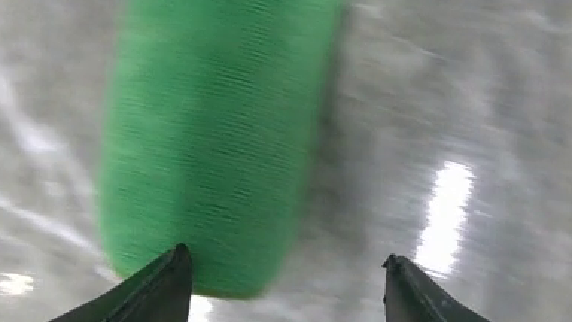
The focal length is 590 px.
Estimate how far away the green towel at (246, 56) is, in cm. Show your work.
True size ≈ 5.7 cm
Opposite edges: (122, 30), (326, 73)
Size in pixels = √((326 − 122)² + (73 − 30)²) = 208 px
Distance = focal length × true size ÷ size in pixels = 590 × 5.7 ÷ 208 = 16.2 cm
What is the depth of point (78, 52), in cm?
20.6
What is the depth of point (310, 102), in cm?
16.6
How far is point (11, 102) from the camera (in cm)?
21.0
